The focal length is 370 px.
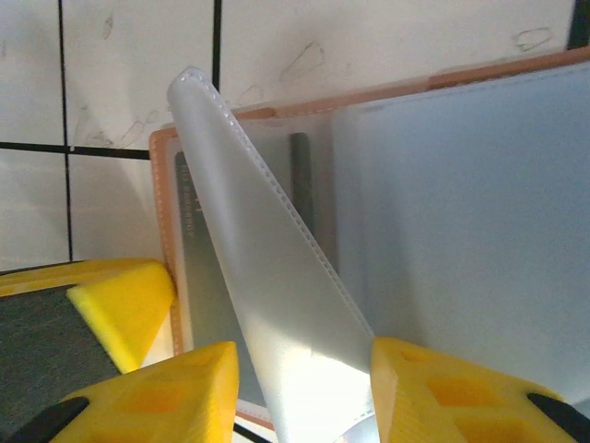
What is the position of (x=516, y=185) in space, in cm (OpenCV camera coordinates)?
(4.6, -0.8, 7.5)

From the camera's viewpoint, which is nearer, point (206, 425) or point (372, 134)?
point (206, 425)

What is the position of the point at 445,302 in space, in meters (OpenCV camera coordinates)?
(0.035, 0.018, 0.084)

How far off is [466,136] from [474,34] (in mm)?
24

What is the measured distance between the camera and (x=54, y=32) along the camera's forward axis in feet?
0.566

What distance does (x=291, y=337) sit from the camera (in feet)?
0.319

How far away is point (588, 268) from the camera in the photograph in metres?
0.069

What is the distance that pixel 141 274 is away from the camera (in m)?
0.128

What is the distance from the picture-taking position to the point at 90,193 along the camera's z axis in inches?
6.77

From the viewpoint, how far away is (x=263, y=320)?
0.098m

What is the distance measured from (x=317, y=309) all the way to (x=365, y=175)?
37mm

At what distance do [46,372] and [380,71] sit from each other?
12.4 cm

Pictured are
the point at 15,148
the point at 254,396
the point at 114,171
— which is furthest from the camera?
the point at 15,148

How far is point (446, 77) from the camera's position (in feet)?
0.284

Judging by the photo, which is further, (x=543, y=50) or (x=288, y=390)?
(x=288, y=390)

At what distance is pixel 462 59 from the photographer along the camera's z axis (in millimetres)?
84

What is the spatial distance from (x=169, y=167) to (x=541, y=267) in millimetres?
115

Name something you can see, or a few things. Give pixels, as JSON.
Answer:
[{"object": "clear pocket leaf", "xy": [277, 295]}]
